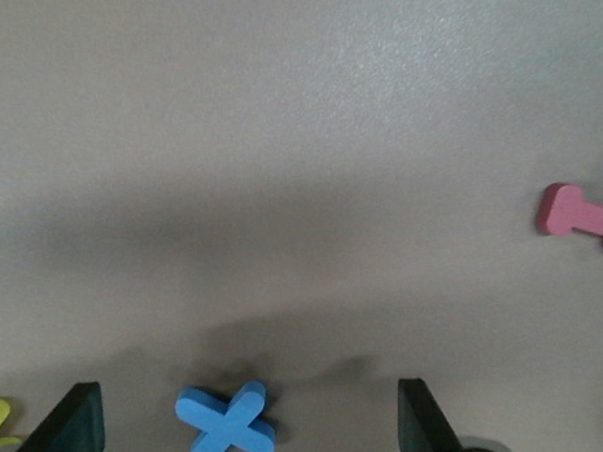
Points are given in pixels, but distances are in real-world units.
The distance separating pixel (125, 171) and pixel (177, 27) is roughly 51 millimeters.
The distance of pixel (425, 224) from pixel (138, 194) is about 98 millimeters.
In this image, the depth of pixel (516, 351) is roughly 177 millimeters.
From where the picture was taken, pixel (125, 171) is about 168 millimeters away.
The distance separating pixel (516, 351) and pixel (71, 21) is roughly 188 millimeters.
From the viewpoint of this photo, pixel (177, 27) is 160 millimeters away.
Seen from the camera, pixel (71, 21) lies at a depth of 160 millimeters.
